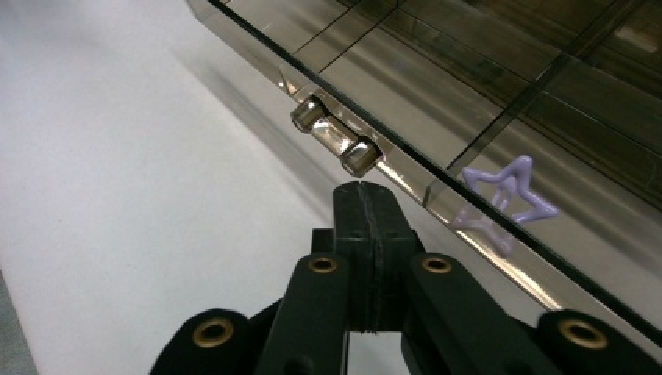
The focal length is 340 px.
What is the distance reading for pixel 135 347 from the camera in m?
0.127

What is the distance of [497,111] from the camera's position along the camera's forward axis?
0.165m

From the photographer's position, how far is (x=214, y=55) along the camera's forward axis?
199 millimetres

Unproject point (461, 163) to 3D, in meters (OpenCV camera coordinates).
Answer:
(0.059, -0.011, 0.153)

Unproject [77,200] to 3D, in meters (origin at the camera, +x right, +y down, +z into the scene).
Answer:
(-0.119, 0.006, 0.159)

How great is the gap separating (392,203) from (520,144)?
0.101 m

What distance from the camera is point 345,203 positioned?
0.293 feet

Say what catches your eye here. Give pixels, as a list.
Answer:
- clear cylindrical latch (336,144)
- small lilac star sticker (509,189)

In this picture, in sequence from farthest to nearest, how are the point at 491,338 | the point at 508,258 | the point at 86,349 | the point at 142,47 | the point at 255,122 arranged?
1. the point at 142,47
2. the point at 255,122
3. the point at 86,349
4. the point at 508,258
5. the point at 491,338

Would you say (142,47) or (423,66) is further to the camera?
(142,47)

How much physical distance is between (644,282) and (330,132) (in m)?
0.128

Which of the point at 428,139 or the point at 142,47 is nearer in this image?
the point at 428,139

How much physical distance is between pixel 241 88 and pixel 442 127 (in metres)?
0.108

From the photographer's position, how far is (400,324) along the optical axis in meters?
0.075

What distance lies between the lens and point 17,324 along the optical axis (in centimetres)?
13.4

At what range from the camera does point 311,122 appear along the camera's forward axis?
0.117m

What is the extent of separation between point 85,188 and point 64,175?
1.5cm

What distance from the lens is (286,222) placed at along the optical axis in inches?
5.75
